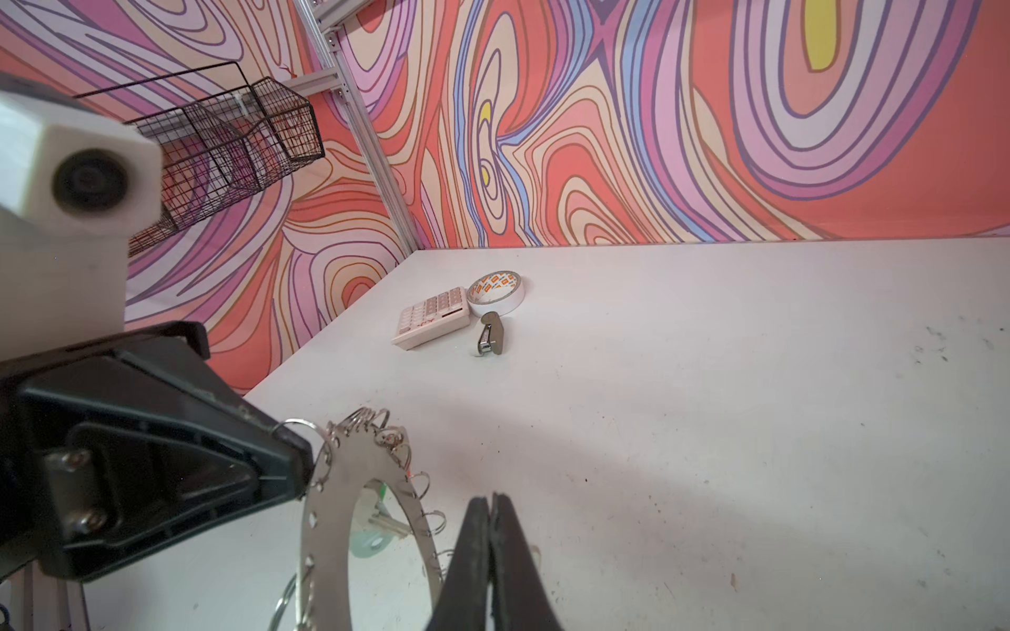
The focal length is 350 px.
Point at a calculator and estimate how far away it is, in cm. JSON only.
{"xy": [440, 314], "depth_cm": 54.3}
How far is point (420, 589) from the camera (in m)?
0.28
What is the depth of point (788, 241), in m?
0.48
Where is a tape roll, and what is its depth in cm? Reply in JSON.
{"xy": [496, 292], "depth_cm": 55.3}
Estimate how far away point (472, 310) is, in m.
0.57
